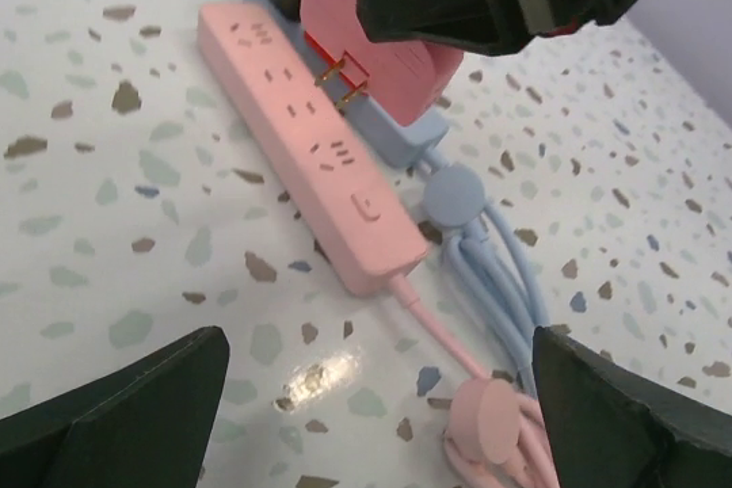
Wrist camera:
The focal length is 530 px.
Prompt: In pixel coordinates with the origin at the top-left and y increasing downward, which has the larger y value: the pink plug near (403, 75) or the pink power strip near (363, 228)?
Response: the pink power strip

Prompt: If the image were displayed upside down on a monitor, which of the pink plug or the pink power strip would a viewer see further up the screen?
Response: the pink power strip

